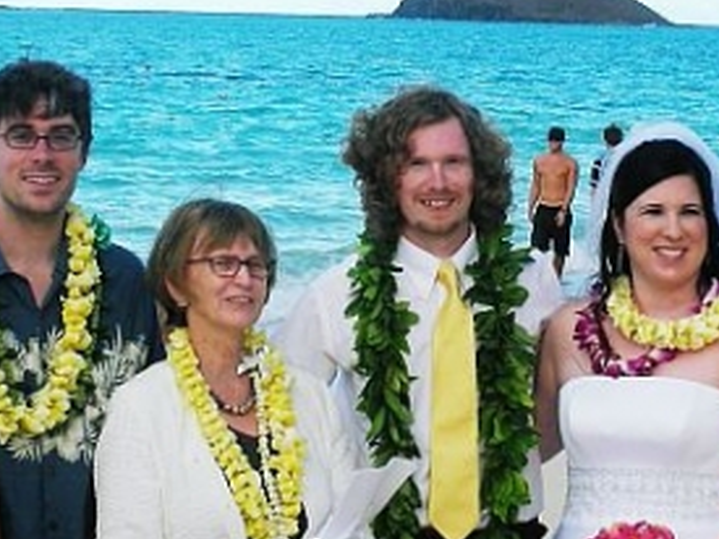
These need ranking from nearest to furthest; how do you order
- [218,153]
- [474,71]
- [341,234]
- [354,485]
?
[354,485], [341,234], [218,153], [474,71]

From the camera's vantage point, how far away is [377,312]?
4131 mm

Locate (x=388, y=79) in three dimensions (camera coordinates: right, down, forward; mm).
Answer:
(1083, -7109, 60805)

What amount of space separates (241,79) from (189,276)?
52728mm

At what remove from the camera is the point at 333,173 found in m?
27.7

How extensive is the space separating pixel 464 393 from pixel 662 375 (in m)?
0.52

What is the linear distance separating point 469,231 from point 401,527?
80 cm

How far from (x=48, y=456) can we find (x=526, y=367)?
1211 mm

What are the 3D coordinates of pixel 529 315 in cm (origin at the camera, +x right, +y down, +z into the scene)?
(45, 12, 431)

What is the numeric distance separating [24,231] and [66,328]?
261 millimetres

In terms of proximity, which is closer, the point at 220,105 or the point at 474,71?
the point at 220,105

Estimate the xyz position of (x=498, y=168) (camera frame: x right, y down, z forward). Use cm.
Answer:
(37, -27, 428)

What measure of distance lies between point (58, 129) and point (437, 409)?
3.83ft

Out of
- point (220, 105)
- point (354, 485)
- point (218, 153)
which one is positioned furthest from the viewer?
point (220, 105)

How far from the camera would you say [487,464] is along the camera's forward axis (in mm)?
4107

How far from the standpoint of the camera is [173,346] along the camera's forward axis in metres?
3.73

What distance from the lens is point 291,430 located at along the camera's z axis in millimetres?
3695

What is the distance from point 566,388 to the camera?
13.3 ft

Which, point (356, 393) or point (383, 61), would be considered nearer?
point (356, 393)

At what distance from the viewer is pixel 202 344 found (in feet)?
12.3

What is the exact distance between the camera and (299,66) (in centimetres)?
6677

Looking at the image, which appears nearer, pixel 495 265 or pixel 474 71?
pixel 495 265

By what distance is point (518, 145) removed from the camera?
35.0 m
